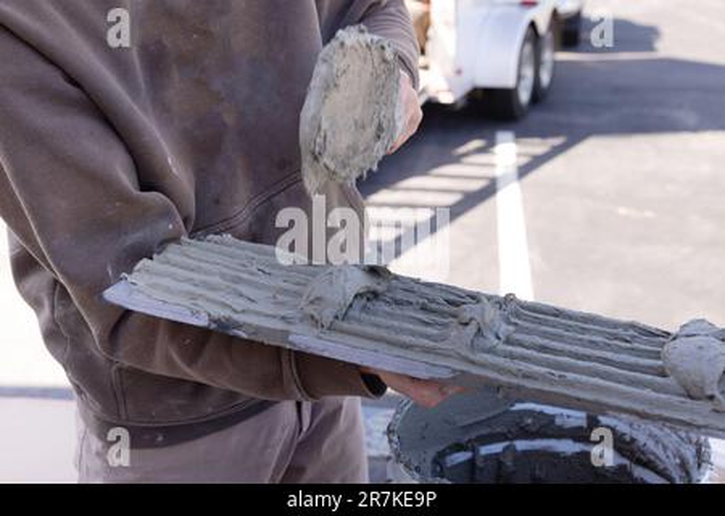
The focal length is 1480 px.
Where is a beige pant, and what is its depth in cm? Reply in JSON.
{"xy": [247, 450], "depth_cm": 184.7}
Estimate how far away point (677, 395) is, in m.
1.483
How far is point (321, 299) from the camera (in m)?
1.569
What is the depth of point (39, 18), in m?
1.538
